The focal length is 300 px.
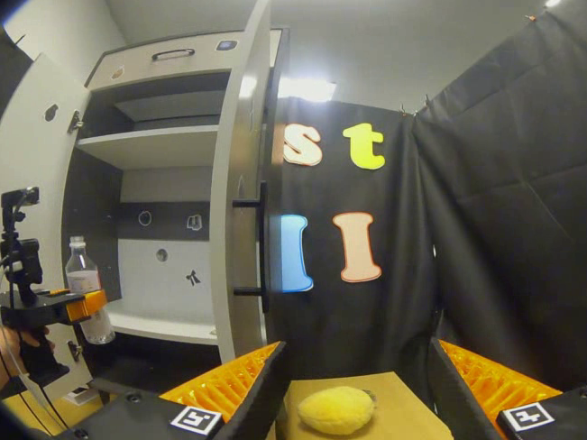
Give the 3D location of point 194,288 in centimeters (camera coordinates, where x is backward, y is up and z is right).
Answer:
(-76.1, -21.1, -28.6)

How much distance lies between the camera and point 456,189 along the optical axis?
868 millimetres

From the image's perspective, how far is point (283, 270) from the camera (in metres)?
0.896

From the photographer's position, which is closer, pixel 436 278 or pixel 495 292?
pixel 495 292

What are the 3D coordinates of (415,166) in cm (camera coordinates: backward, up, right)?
(-110.6, 25.9, 50.0)

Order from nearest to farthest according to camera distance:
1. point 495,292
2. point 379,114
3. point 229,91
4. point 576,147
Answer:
point 229,91
point 576,147
point 495,292
point 379,114

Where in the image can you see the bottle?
(80, 262)

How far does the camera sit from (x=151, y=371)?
629mm

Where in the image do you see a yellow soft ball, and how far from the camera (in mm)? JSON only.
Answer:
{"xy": [335, 410], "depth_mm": 488}

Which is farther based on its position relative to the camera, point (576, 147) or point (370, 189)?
point (370, 189)

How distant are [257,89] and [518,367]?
98.1 centimetres

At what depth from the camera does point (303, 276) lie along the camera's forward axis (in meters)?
0.900

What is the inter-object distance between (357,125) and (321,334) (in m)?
0.966

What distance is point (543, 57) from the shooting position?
0.422 m

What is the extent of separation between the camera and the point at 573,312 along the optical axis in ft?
1.265

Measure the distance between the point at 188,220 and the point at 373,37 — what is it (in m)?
1.917

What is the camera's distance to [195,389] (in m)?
0.096

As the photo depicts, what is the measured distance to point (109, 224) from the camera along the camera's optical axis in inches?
28.12

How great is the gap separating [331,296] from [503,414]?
949 mm
